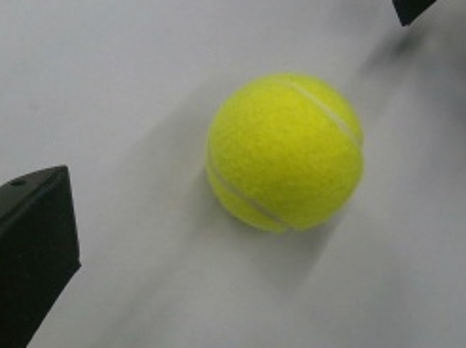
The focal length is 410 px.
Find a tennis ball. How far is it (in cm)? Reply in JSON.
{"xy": [286, 133], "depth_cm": 14.6}
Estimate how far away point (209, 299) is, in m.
0.174
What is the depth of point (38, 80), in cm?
19.9
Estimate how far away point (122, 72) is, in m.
0.214
